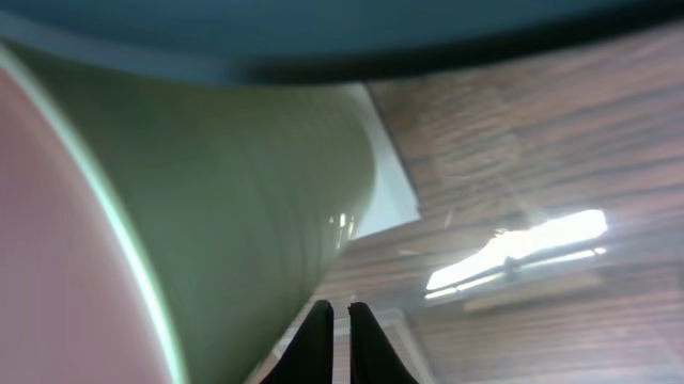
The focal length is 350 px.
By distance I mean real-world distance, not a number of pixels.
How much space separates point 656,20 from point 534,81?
3.2 cm

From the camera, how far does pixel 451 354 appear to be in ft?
0.523

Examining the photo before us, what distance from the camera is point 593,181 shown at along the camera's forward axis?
114 millimetres

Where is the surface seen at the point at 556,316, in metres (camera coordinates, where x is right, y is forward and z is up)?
(0.085, 0.138, -0.049)

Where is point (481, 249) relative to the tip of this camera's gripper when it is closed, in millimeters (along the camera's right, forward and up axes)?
(54, 39, 12)

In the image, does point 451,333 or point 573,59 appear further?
point 451,333

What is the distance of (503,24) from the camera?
0.102 m

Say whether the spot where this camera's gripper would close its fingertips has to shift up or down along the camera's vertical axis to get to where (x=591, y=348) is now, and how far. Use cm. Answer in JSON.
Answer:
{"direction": "down", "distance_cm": 2.9}

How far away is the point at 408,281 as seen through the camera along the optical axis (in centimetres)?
14.8

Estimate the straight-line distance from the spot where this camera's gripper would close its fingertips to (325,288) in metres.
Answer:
0.067

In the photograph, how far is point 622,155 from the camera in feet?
0.356

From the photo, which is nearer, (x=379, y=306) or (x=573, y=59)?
(x=573, y=59)

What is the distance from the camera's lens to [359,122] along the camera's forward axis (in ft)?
0.409

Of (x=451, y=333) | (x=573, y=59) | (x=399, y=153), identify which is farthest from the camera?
(x=451, y=333)

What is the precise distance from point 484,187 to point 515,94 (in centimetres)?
3.3

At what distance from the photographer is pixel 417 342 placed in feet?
0.529

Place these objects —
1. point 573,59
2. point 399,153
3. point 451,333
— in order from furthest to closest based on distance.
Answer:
1. point 451,333
2. point 399,153
3. point 573,59

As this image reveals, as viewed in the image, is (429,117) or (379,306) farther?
(379,306)

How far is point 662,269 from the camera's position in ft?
0.394

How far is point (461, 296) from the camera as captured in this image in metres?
0.145

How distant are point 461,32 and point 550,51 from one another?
2.7cm

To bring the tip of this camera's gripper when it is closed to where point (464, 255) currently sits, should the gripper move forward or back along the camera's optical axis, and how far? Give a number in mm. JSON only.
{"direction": "forward", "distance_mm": 42}

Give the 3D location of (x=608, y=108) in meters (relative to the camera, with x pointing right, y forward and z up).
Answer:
(0.081, 0.104, 0.026)

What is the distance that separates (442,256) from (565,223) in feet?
0.148

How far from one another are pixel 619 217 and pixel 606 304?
0.038 metres

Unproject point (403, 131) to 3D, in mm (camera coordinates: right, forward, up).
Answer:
(21, 123, 22)
